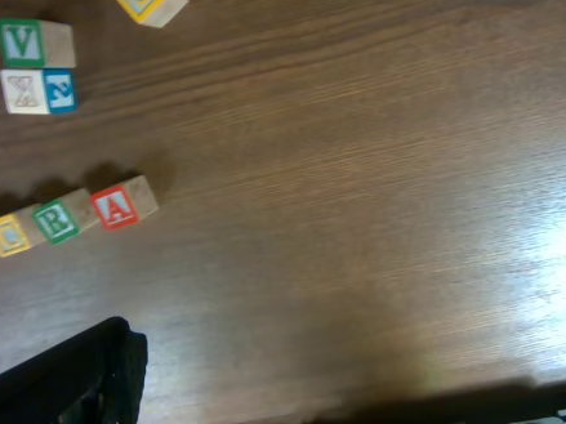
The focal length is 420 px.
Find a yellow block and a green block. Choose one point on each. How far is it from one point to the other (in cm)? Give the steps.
Yellow block: pixel (4, 232), depth ≈ 32.3 cm
Green block: pixel (56, 223), depth ≈ 31.8 cm
Difference across the image ≈ 4.5 cm
Depth difference = 32.3 - 31.8 = 0.5 cm
Distance = √(difference across the image² + depth difference²) = √(4.5² + 0.5²) = 4.5 cm
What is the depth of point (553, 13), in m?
0.283
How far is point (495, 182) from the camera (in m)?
0.317
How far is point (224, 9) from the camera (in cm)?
29.6
